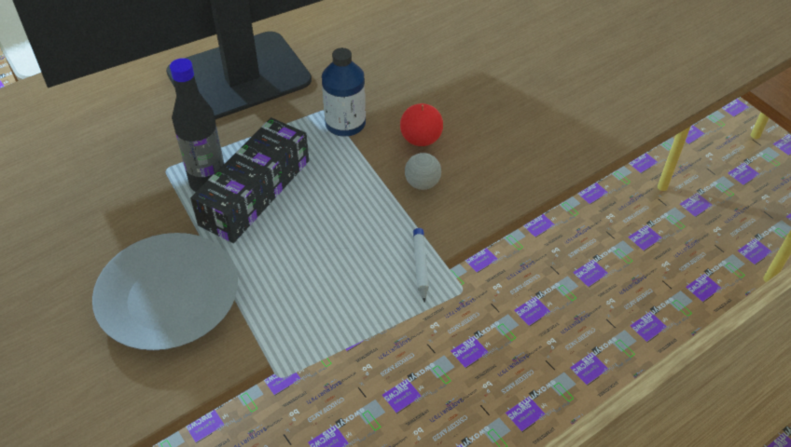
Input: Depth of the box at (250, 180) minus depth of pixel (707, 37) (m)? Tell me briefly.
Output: I'd say -0.33 m.
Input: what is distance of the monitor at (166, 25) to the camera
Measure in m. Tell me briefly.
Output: About 1.35 m from the camera.
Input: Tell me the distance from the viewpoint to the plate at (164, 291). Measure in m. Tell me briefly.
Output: I'd estimate 1.20 m.
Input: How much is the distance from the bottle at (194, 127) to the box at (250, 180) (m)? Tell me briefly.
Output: Around 0.11 m.
